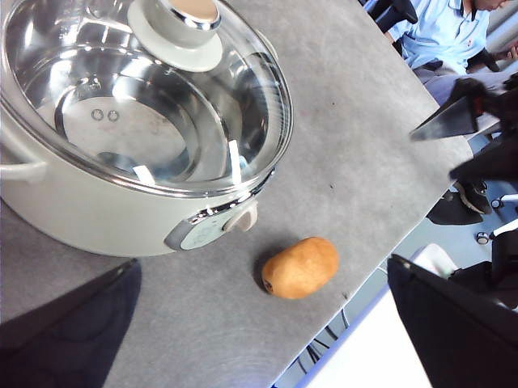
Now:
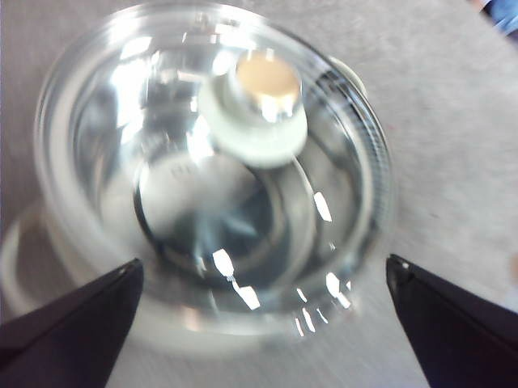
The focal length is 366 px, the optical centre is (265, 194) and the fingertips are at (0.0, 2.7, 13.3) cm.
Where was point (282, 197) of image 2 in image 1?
[201, 149]
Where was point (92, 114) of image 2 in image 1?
[29, 27]
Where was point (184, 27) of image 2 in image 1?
out of view
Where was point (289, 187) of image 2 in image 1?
[207, 137]
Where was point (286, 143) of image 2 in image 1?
[203, 59]
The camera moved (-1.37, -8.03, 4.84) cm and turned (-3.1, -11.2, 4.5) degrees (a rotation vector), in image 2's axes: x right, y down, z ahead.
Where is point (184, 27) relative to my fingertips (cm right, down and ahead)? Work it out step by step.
Same point in image 1: out of view, so can't triangulate
Depth by eye ≈ 28.4 cm
Right of the camera = (x - centre x) * depth / focal length = (184 - 265) * 28.4 / 366 = -6.3 cm
Down from the camera = (y - centre y) * depth / focal length = (27 - 194) * 28.4 / 366 = -13.0 cm
Offset = (right, down, depth) - fingertips = (-6.3, -13.0, 28.4) - (0.0, 2.7, 13.3) = (-6.3, -15.7, 15.1) cm
Would the fingertips close on that exact spot? no
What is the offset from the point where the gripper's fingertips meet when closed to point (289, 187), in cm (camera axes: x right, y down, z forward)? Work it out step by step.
Same point in image 1: (207, 137)
Lens distortion: small
With the camera's turn undone = (207, 137) rotated by (3.1, 11.2, -4.5) degrees = (274, 119)
Parallax in y = 119 - 187 = -68 px
Pixels from centre = 119 - 194 = -75 px
Depth = (focal length * move down - pixels from centre * move ahead) / parallax = (366 * (-8.03) - (-75) * 4.84) / (-68) = (-2938.98 - (-363)) / (-68) = -2575.98 / (-68) = 37.9 cm
Right of the camera = (x - centre x) * depth / focal length = (289 - 265) * 37.9 / 366 = 2.5 cm
Down from the camera = (y - centre y) * depth / focal length = (187 - 194) * 37.9 / 366 = -0.7 cm
Offset = (right, down, depth) - fingertips = (2.5, -0.7, 37.9) - (0.0, 2.7, 13.3) = (2.5, -3.4, 24.6) cm
Would the fingertips close on that exact spot? no
